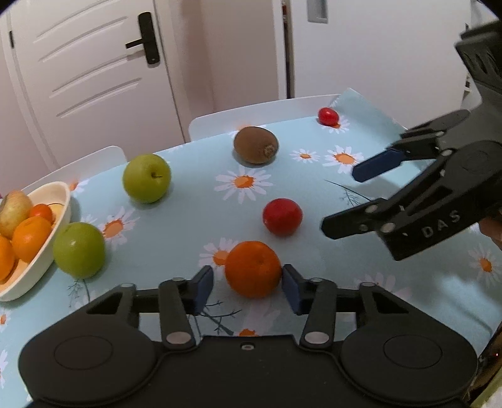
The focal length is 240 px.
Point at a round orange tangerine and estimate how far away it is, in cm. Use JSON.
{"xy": [253, 268], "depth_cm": 14.1}
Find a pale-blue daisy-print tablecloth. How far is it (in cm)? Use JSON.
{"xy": [188, 226], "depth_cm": 21.5}
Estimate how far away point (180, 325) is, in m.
0.067
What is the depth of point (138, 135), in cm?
106.4
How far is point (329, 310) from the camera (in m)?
0.075
